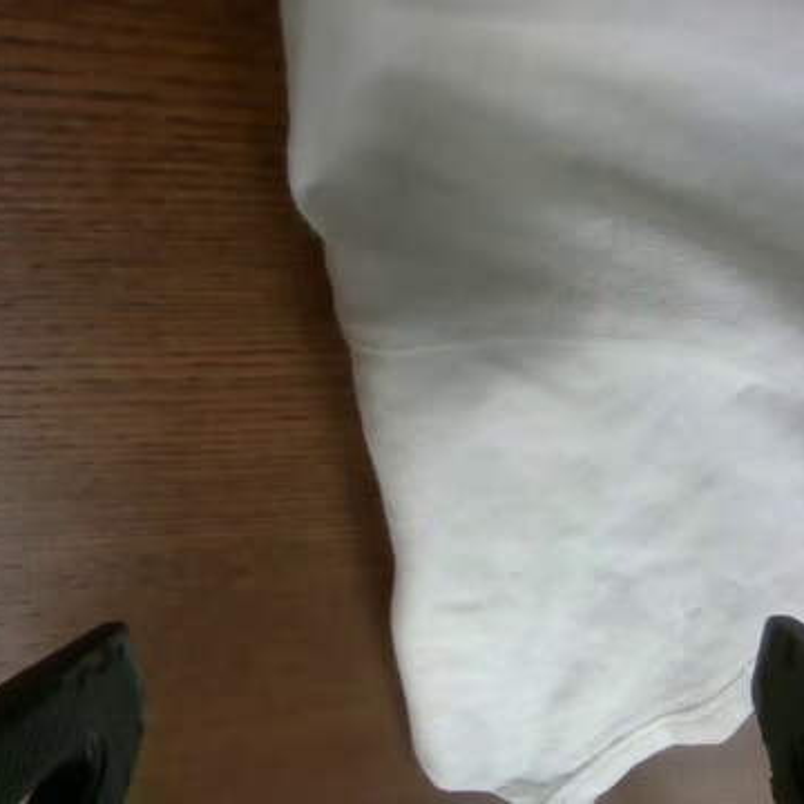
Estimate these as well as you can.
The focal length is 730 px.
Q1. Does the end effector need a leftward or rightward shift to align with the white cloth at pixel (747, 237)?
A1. right

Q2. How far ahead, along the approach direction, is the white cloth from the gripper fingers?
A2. 0.056 metres

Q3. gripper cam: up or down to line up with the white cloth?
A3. up

